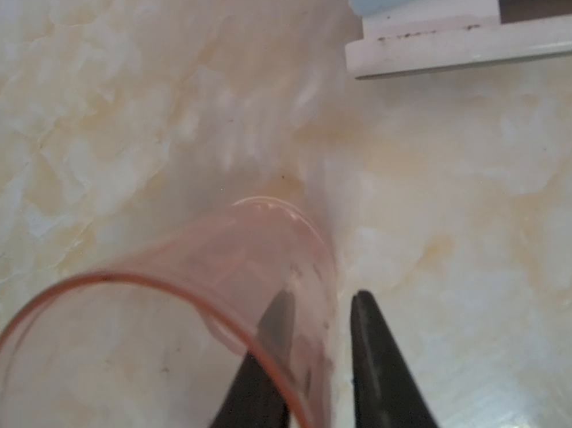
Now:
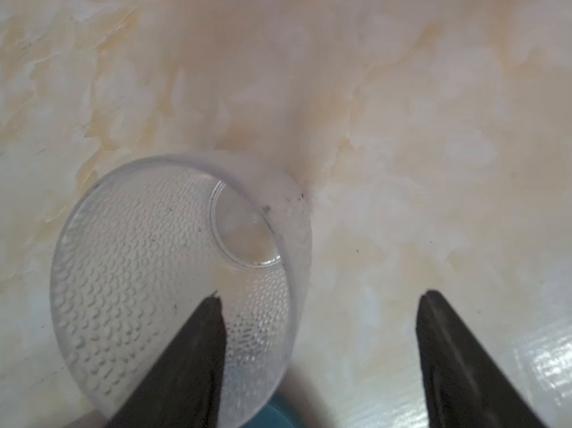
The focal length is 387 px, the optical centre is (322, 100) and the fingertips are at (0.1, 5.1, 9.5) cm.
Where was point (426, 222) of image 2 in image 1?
out of view
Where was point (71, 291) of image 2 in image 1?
out of view
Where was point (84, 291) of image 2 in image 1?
out of view
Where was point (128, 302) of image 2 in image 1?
out of view
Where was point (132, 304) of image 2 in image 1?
out of view
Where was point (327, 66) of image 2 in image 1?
[311, 292]
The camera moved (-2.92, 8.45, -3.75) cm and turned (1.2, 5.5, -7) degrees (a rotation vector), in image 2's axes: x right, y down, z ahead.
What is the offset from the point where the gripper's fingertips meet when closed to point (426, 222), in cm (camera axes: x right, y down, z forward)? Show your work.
Match in image 1: out of view, so can't triangulate
Depth ~ 17.5 cm
Right of the camera ~ 4.7 cm
Down from the camera ~ 5.2 cm
Offset = (right, down, depth) - fingertips = (4.7, 5.2, 17.5) - (0.1, 5.1, 9.5) = (4.6, 0.1, 8.0) cm
Between the fingers? no
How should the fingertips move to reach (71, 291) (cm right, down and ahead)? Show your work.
Match in image 1: out of view, so can't triangulate
Depth ~ 11.6 cm
Right of the camera ~ -7.5 cm
Down from the camera ~ 5.4 cm
Offset = (right, down, depth) - fingertips = (-7.5, 5.4, 11.6) - (0.1, 5.1, 9.5) = (-7.6, 0.3, 2.1) cm
Between the fingers? no
